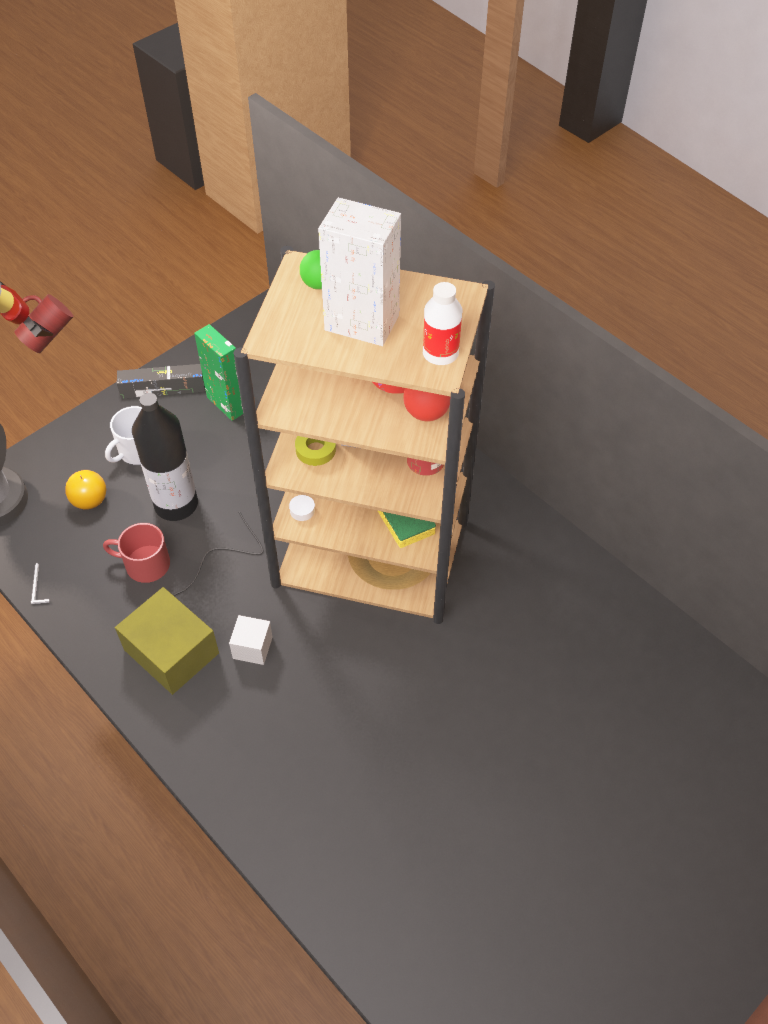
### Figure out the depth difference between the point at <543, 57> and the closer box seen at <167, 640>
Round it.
Depth difference is 8 ft.

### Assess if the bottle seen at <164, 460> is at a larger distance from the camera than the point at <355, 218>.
Yes

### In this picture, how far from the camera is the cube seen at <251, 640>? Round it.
Maybe 6 ft.

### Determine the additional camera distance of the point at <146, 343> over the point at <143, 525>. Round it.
4 ft behind.

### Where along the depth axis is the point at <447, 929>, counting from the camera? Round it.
Its depth is about 5 ft.

